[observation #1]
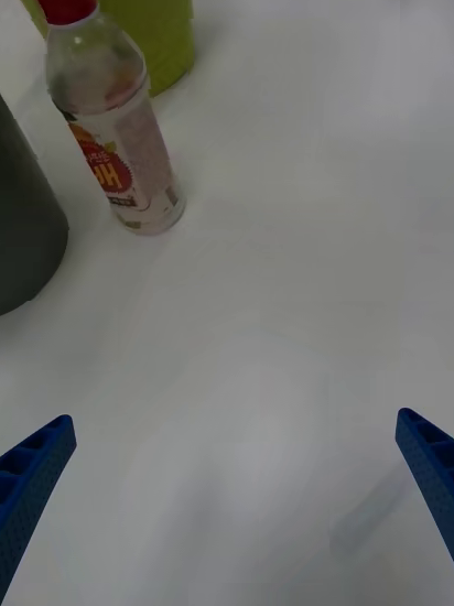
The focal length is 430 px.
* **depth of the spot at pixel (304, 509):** 29.8 cm
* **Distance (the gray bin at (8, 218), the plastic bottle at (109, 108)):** 11.5 cm
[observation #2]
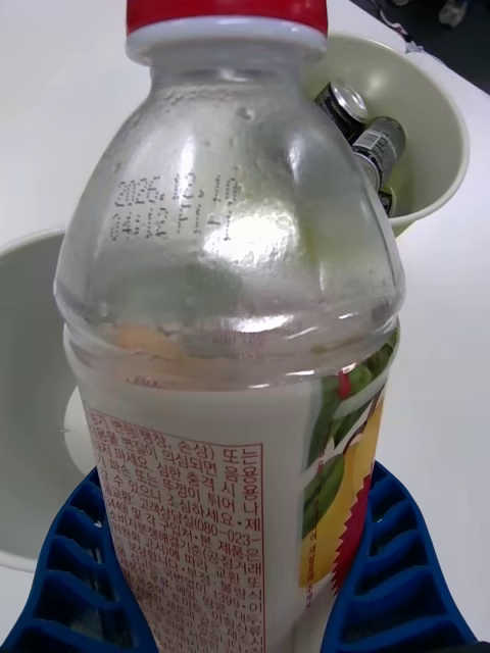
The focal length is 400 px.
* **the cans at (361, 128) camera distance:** 38.4 cm
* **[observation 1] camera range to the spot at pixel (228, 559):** 29.2 cm
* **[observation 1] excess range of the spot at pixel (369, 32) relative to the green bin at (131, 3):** 9.8 cm
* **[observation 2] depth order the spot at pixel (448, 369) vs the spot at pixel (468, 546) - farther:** the spot at pixel (448, 369)
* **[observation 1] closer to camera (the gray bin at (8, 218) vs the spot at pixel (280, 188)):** the gray bin at (8, 218)
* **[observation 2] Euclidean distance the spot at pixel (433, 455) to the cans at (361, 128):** 37.1 cm
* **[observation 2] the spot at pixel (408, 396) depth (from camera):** 49.3 cm
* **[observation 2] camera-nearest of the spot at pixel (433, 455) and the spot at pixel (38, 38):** the spot at pixel (433, 455)
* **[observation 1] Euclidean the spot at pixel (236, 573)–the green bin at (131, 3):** 47.6 cm
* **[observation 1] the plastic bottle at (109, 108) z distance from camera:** 28.3 cm
